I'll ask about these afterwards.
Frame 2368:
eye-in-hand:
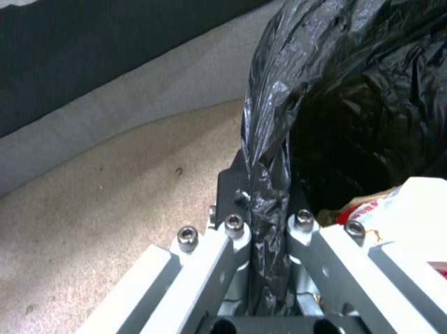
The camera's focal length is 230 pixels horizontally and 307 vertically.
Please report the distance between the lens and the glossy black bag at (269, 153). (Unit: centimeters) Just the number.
10.4
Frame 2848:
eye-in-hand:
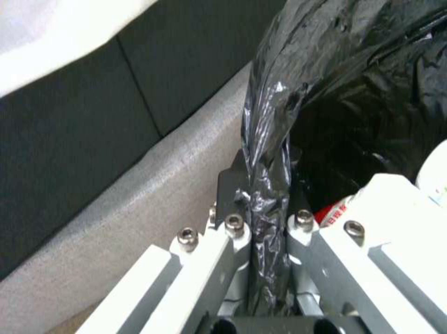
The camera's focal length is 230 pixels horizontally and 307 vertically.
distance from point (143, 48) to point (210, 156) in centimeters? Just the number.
11.9
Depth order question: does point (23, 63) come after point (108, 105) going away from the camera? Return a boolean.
False
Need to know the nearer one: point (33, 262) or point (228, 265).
point (228, 265)
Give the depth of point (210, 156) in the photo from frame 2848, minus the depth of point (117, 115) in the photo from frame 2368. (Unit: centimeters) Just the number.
-20.8
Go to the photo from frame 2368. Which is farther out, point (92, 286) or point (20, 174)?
point (20, 174)
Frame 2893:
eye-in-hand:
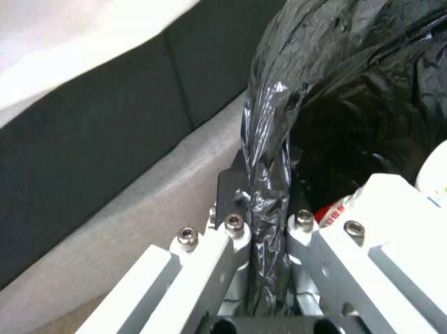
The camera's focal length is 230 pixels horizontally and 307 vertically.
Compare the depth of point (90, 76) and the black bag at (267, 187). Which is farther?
point (90, 76)
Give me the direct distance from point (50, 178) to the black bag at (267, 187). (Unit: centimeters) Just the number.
18.3
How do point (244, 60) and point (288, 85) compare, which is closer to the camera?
point (288, 85)
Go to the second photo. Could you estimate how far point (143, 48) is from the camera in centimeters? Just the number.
19.0
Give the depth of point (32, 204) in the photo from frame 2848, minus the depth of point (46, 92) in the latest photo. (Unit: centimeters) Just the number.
3.9
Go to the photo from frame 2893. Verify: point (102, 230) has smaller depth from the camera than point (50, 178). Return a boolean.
False
